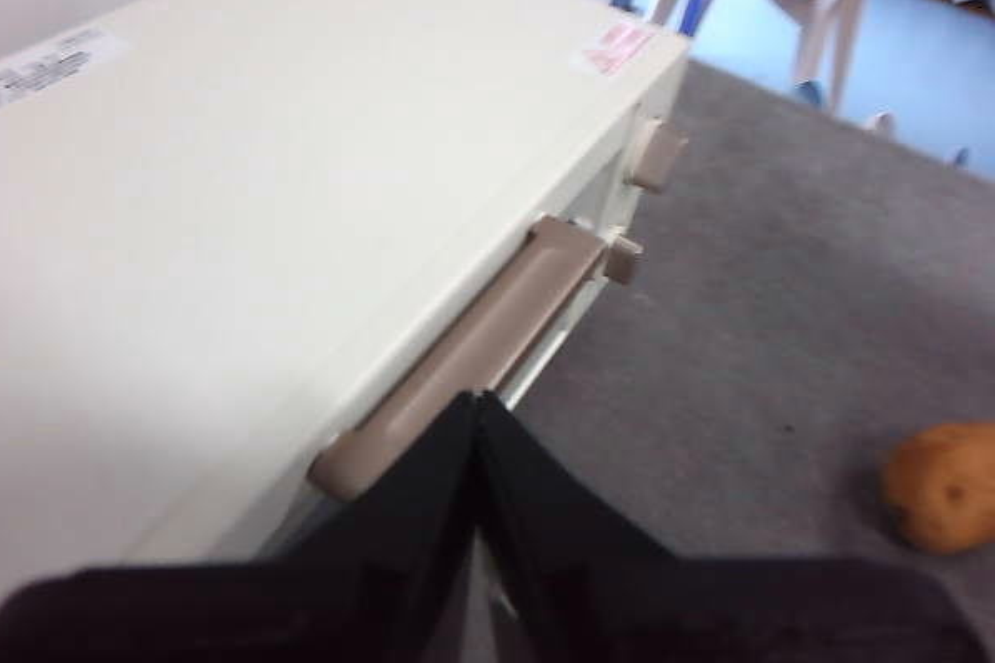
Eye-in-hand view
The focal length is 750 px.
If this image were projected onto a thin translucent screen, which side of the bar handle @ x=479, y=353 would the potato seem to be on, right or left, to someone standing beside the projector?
Right
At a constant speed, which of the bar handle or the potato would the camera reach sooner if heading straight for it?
The bar handle
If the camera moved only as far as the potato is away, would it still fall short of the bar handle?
No
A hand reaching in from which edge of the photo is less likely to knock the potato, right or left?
Left
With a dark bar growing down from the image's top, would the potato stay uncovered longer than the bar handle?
Yes
